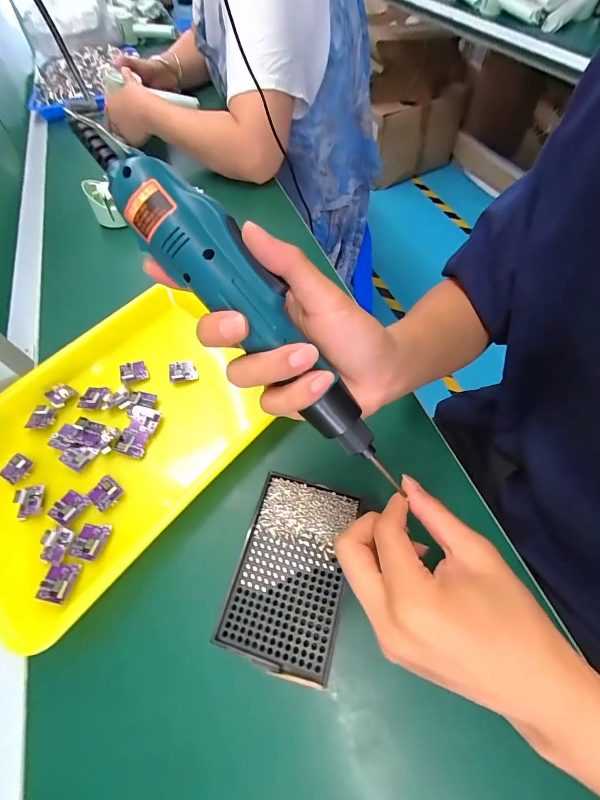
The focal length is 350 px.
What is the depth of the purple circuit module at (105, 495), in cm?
32.6
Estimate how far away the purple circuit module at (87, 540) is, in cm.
30.4
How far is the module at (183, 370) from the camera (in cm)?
39.7
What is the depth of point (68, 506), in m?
0.314
